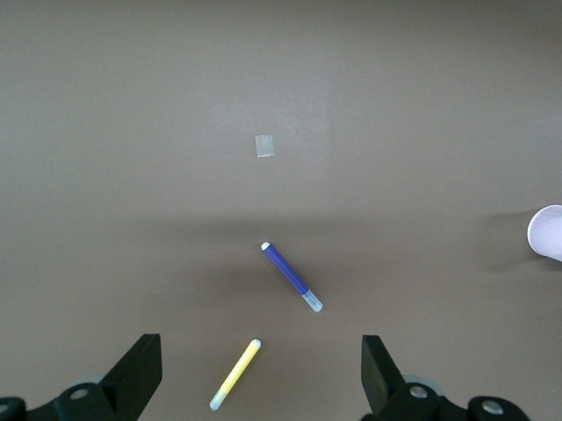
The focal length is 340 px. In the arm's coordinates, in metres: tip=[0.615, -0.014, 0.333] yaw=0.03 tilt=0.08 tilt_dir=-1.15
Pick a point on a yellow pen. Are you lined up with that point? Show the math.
Yellow pen: pixel (255, 346)
Spot straight below the gripper: (269, 218)
Gap right in the image ≈ -0.028 m
Gap up in the image ≈ -0.194 m
Image right, in the arm's axes = (cos(yaw), sin(yaw)) = (cos(0.03), sin(0.03)) = (1.000, 0.030)
Image up, in the arm's axes = (-sin(yaw), cos(yaw)) = (-0.030, 1.000)
Move = gap right · image right + gap up · image up = -0.028 · (1.000, 0.030) + (-0.194) · (-0.030, 1.000) = (-0.022, -0.195) m
Goal = tip + move = (0.615, -0.014) + (-0.022, -0.195) = (0.593, -0.209) m
Length of the move = √((-0.022)² + (-0.195)²) = 0.196 m
Lined up (within 0.02 m)? 0.196 ≥ 0.02, so no
